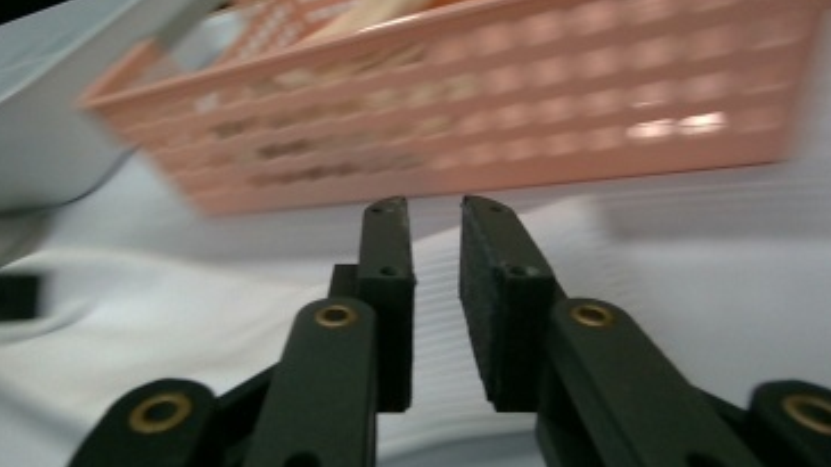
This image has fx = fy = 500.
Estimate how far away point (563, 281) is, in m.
0.165
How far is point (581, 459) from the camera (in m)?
0.064
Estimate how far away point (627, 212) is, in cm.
17.8
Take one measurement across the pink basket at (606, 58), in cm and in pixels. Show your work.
True span ≈ 27.6 cm
Edges: (91, 89), (823, 25)
Span in pixels = √((823 − 91)² + (89 − 25)²) = 735 px
